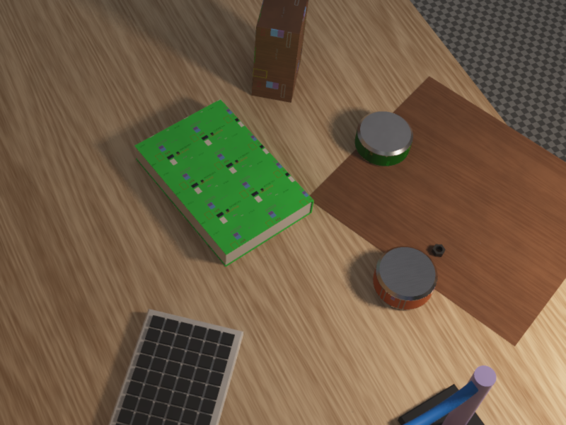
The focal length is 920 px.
Estimate the distance that separates the book located at x=223, y=181 and the box located at x=278, y=48. 0.21 m
What is the depth value of the can located at x=383, y=138? 1.38 m
What is the direct line distance between the spot at x=389, y=333 and the spot at x=201, y=267? 0.27 m
Please tell me the depth of the spot at x=201, y=267 as seen from the camera. 1.28 m
what is distance of the book located at x=223, y=181 to the camera 1.32 m
For this image, determine the depth of the box located at x=278, y=48. 1.35 m
